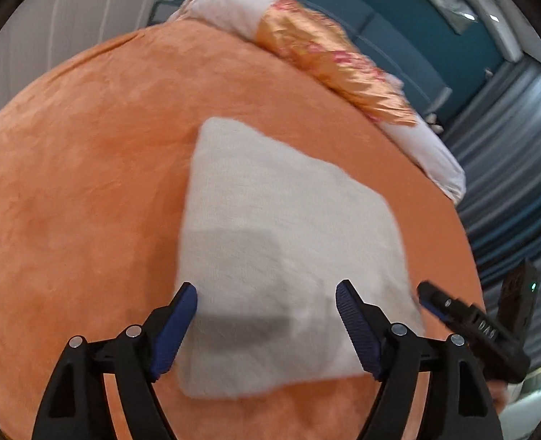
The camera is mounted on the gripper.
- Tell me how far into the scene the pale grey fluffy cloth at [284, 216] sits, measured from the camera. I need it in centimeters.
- 19.0 centimetres
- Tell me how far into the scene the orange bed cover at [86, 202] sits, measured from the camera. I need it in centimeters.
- 14.7 centimetres
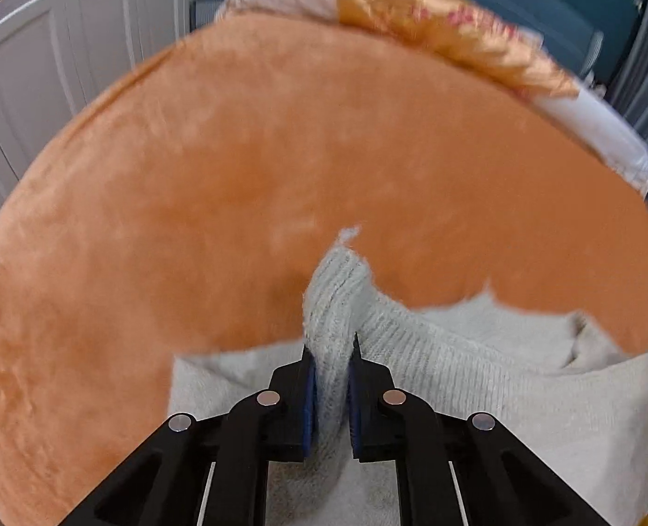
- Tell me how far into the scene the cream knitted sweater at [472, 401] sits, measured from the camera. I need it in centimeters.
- 14.9 centimetres
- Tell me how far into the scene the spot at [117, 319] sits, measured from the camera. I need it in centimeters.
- 14.8 centimetres
